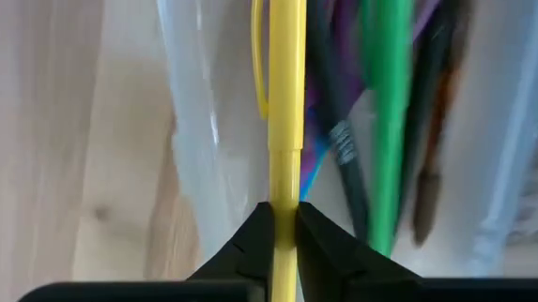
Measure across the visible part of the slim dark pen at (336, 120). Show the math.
Real span: about 1.2 cm
Edge pixels: (319, 124), (347, 119)
Apparent span = sqrt((347 - 319)^2 + (124 - 119)^2) = 28 px
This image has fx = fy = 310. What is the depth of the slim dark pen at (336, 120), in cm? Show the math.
Distance = focal length * real span / apparent span = 310 * 1.2 / 28 = 13.3 cm
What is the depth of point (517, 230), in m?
0.185
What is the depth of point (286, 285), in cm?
10.5
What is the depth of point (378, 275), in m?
0.060
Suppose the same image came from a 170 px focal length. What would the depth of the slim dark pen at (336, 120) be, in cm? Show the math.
Distance = focal length * real span / apparent span = 170 * 1.2 / 28 = 7.3 cm
